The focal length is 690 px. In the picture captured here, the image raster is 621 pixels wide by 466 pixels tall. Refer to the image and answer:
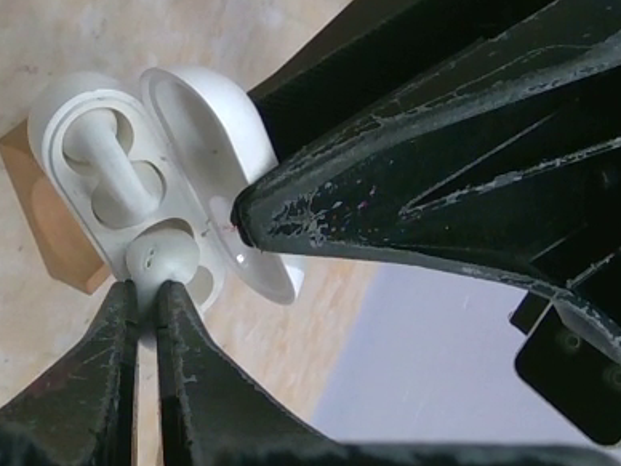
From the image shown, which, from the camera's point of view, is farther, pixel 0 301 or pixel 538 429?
pixel 538 429

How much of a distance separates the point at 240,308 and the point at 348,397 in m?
0.295

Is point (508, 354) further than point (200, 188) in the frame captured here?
Yes

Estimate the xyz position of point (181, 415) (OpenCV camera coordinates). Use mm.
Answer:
(-15, 21, 80)

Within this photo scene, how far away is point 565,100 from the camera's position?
151mm

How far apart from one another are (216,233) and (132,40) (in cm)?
17.4

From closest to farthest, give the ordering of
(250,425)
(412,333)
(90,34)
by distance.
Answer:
(250,425)
(90,34)
(412,333)

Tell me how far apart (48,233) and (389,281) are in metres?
0.528

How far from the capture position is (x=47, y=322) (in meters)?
0.302

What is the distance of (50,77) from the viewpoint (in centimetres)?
25.7

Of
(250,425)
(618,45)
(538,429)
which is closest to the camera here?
(250,425)

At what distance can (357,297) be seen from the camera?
722 mm

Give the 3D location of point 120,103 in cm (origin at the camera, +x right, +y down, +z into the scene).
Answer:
(-3.9, -2.7, 13.8)

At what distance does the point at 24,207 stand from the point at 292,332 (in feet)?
1.151

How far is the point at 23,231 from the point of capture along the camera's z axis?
0.887 ft

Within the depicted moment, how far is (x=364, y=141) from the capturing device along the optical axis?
0.132m

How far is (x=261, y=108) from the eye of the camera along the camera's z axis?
6.00 inches

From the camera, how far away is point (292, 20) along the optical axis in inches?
16.32

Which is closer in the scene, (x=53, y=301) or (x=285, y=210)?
(x=285, y=210)

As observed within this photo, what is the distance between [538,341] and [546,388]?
15 mm

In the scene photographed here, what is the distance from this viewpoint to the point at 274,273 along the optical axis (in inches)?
5.91

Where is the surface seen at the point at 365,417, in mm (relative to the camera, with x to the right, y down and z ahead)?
(52, 185, 731)

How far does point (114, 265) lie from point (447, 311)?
2.049ft
